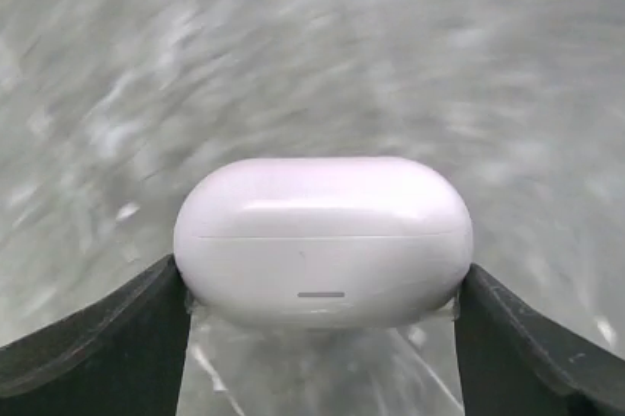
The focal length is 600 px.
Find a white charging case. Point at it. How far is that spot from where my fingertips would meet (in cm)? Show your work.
Where the fingertips would meet: at (327, 274), depth ≈ 14.9 cm
White charging case: at (328, 244), depth ≈ 12.6 cm
Forward = object depth - fingertip depth = 12.6 - 14.9 = -2.3 cm
Right of the fingertips ≈ 0.1 cm
Down from the fingertips ≈ -0.9 cm
Distance = √(forward² + right² + down²) = √((-2.3)² + 0.1² + (-0.9)²) = 2.5 cm
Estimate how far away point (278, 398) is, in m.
0.252
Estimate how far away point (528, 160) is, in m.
0.334
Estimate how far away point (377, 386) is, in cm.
26.6
